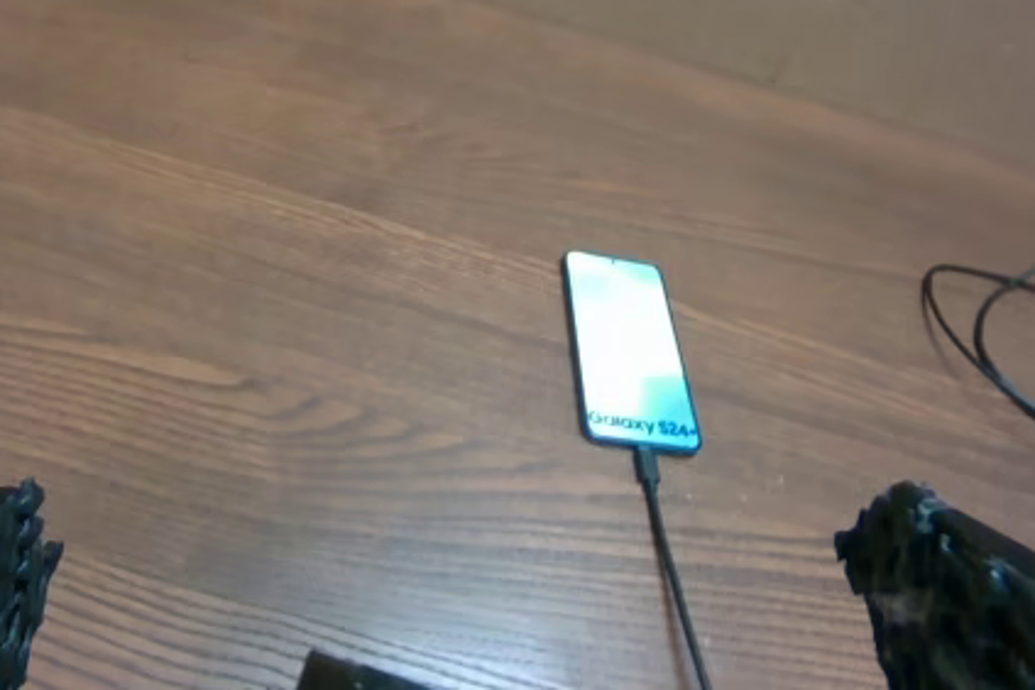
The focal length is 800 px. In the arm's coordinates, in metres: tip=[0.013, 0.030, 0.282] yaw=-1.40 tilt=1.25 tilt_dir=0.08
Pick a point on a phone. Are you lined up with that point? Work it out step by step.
Phone: at (637, 404)
Going straight down, the gripper lands: below the image
Error right in the image: about 0.215 m
Error up in the image: about 0.240 m
Image right, in the arm's axes = (cos(yaw), sin(yaw)) = (cos(-1.40), sin(-1.40)) = (0.170, -0.985)
Image up, in the arm's axes = (-sin(yaw), cos(yaw)) = (0.985, 0.170)
Move = error right * image right + error up * image up = 0.215 * (0.170, -0.985) + 0.240 * (0.985, 0.170) = (0.273, -0.171) m
Target = tip + move = (0.013, 0.030) + (0.273, -0.171) = (0.286, -0.141) m
Distance to move = sqrt(0.273^2 + (-0.171)^2) = 0.322 m
Lined up (within 0.02 m)? 0.322 >= 0.02, so no
